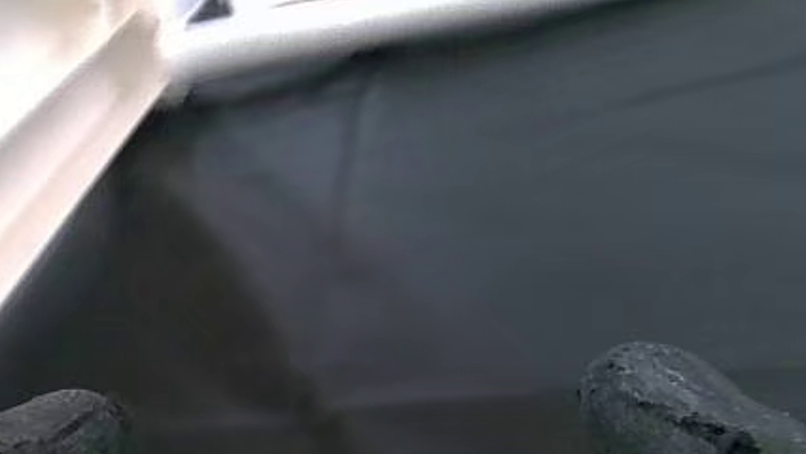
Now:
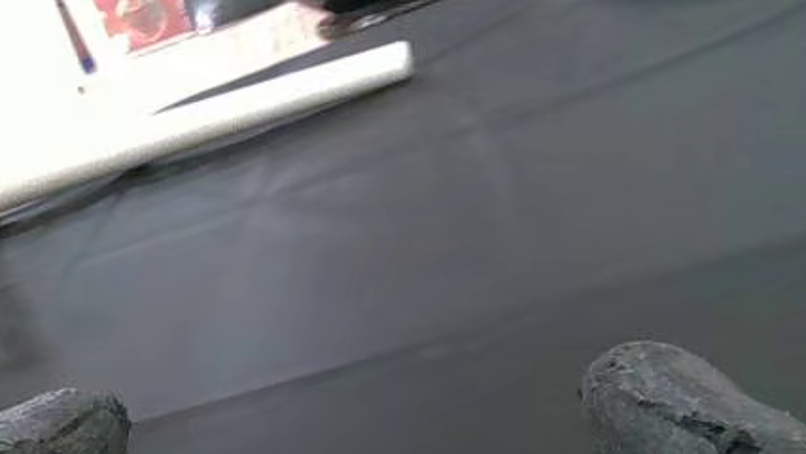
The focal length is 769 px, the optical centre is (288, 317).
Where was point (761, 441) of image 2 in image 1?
on the gripper
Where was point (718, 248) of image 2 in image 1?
out of view
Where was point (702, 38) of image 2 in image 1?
out of view
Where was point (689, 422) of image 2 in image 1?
on the gripper
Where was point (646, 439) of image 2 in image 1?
on the gripper
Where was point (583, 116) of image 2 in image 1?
out of view
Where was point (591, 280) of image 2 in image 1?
out of view
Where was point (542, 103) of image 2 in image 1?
out of view
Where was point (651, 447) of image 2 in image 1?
on the gripper
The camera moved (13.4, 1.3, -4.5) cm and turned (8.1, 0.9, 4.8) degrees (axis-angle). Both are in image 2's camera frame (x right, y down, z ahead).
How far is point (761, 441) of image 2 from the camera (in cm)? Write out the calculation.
Same point in image 1: it moves with the camera, so can't triangulate
Estimated depth ≈ 6.7 cm
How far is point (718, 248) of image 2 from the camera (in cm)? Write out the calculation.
Same point in image 1: out of view, so can't triangulate
Estimated depth ≈ 21.1 cm
